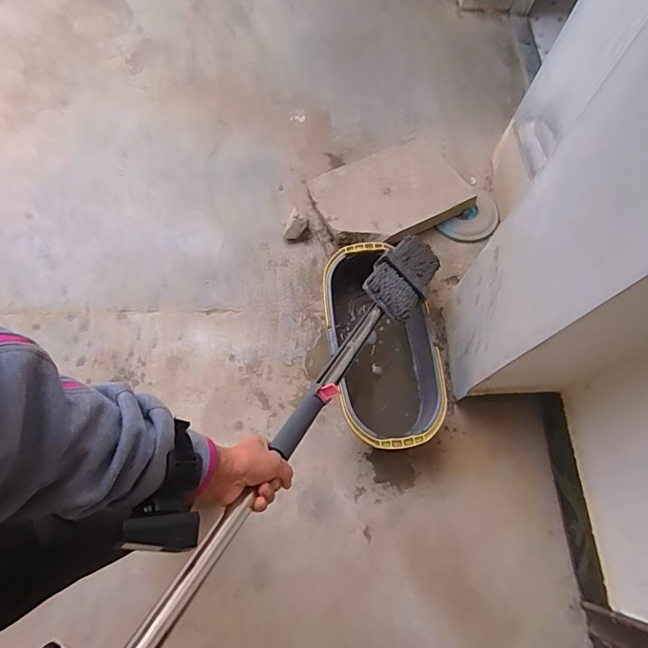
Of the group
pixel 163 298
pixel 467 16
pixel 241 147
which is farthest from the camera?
pixel 467 16

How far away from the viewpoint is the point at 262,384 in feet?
4.02

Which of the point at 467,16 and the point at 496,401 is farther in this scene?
the point at 467,16

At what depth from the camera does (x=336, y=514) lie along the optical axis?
3.626 feet

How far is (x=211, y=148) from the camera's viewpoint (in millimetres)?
1547

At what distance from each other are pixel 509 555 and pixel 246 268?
1.06 meters

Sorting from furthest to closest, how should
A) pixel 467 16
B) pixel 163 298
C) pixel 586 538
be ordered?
pixel 467 16
pixel 163 298
pixel 586 538

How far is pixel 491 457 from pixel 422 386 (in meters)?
0.26

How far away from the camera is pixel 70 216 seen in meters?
1.43

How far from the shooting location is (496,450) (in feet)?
3.75

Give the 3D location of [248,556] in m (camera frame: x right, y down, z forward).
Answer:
(-0.183, 0.567, 1.060)

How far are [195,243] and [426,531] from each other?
41.56 inches

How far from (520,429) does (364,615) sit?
0.60 meters

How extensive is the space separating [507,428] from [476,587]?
395 mm

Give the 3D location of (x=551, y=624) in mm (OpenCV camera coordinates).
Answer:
(545, 721, 1043)

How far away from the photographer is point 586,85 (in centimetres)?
109.1

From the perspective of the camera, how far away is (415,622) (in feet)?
3.43

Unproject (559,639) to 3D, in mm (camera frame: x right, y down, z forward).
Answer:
(561, 751, 1035)

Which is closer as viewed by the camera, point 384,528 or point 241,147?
point 384,528

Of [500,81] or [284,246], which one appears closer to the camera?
[284,246]

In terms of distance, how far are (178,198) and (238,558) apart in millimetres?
1113

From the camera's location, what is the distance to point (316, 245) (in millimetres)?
1396

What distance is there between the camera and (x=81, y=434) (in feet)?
1.02
